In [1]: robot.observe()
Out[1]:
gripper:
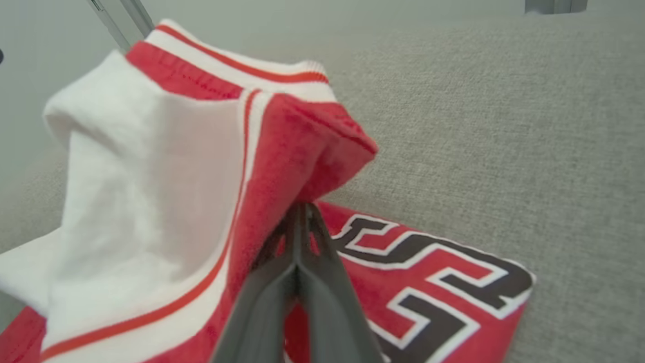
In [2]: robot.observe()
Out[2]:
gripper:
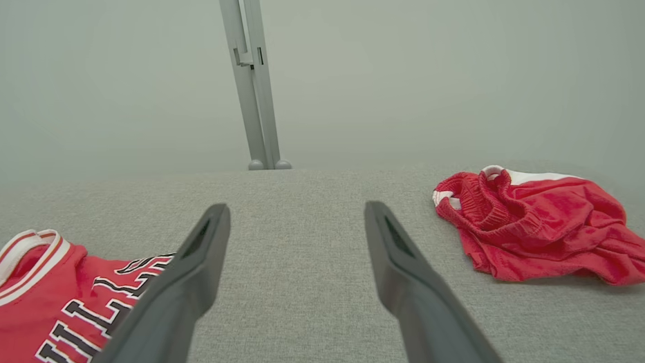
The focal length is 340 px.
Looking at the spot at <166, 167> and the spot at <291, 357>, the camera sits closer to the spot at <291, 357>.
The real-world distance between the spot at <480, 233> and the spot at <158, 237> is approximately 33 centimeters.
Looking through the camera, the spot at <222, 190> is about 46 centimeters away.
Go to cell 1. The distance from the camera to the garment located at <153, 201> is 11 centimeters.
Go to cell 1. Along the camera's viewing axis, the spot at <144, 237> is 11 centimeters out.
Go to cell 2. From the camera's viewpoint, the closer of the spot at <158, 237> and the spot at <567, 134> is the spot at <158, 237>.
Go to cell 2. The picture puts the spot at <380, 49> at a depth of 68 centimeters.
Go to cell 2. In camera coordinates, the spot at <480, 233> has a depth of 32 centimeters.
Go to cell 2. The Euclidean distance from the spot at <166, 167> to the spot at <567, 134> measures 91 centimeters.
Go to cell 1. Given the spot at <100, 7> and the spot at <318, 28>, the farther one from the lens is the spot at <100, 7>.
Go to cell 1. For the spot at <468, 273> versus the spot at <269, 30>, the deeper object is the spot at <269, 30>.
